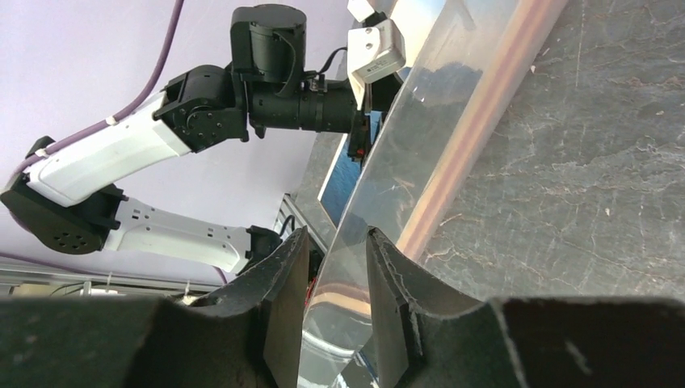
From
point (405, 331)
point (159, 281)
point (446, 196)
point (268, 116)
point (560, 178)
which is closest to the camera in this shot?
point (405, 331)

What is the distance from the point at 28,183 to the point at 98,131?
0.096m

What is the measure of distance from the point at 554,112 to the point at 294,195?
2.170 feet

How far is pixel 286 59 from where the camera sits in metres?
0.322

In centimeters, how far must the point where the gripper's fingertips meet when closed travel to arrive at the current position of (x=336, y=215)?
48.5

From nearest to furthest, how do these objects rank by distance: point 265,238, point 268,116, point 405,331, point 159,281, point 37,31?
point 405,331
point 268,116
point 265,238
point 37,31
point 159,281

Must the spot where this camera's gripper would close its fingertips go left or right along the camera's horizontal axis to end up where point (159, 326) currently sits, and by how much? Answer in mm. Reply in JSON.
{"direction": "left", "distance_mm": 16}

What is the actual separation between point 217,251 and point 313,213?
24.1 centimetres

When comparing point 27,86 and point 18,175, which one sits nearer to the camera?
point 18,175

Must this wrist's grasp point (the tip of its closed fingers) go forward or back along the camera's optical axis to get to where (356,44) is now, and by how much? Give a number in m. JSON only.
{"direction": "forward", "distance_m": 0.154}

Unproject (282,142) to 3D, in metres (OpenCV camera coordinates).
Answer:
(-0.147, -0.132, 0.880)

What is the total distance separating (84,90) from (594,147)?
852 mm

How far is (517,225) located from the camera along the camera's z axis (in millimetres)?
318

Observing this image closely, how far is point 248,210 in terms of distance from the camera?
0.911 m

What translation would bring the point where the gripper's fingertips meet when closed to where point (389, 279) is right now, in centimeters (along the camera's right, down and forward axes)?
(1.4, 0.5, -6.0)

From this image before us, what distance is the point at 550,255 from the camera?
28.6cm

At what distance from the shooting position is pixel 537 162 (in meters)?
0.313

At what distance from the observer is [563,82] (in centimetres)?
30.7

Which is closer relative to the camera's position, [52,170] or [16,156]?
[52,170]

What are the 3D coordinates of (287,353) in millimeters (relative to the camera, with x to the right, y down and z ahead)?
(-13, 40, 89)

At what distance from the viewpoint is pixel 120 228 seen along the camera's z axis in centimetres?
45.8

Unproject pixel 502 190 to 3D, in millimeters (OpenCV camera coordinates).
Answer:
(158, -5, 339)

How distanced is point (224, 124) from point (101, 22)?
21.05 inches

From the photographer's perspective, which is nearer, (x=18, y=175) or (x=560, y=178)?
(x=560, y=178)

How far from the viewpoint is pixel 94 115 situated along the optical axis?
28.29 inches

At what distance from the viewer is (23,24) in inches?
24.97

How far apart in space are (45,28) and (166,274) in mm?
568
